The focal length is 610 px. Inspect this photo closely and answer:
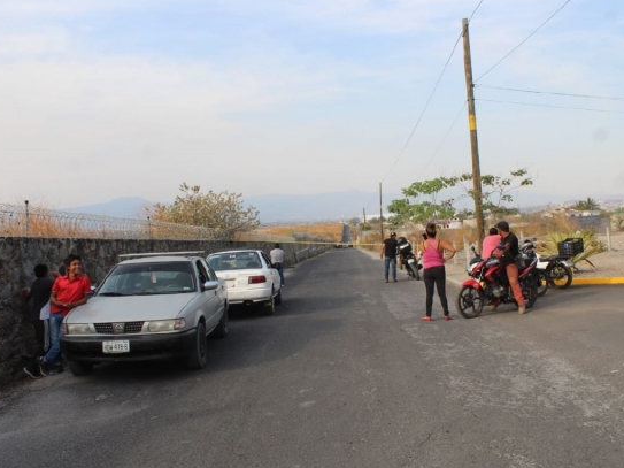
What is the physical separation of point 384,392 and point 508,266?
238 inches

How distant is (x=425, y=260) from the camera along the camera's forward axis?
11.5 meters

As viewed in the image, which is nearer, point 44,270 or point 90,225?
point 44,270

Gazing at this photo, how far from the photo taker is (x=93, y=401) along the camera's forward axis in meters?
6.95

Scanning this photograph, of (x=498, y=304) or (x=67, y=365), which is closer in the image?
(x=67, y=365)

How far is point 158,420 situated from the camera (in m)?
6.00

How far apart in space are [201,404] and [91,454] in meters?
1.52

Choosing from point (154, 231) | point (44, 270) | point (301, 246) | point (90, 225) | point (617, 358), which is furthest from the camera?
point (301, 246)

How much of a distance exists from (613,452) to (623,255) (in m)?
19.5

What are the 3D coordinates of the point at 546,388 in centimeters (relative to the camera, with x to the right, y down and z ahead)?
(244, 161, 635)

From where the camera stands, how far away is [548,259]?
49.3 feet

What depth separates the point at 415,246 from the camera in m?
44.4

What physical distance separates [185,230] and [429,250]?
14198 mm

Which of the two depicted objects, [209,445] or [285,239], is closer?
[209,445]

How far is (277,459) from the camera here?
473 cm

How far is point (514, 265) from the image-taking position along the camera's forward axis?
38.2 ft

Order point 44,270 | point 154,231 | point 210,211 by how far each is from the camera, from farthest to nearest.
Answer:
point 210,211 → point 154,231 → point 44,270

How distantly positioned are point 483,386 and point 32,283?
6.74 m

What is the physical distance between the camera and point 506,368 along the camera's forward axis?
24.1 feet

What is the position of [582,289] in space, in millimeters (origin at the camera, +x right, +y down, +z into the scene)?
(6715, 1373, 15162)

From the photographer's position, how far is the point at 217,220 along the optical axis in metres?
36.3

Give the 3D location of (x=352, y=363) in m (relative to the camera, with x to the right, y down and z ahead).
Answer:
(0.53, 1.70, 7.99)

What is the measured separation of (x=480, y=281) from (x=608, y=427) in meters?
7.03
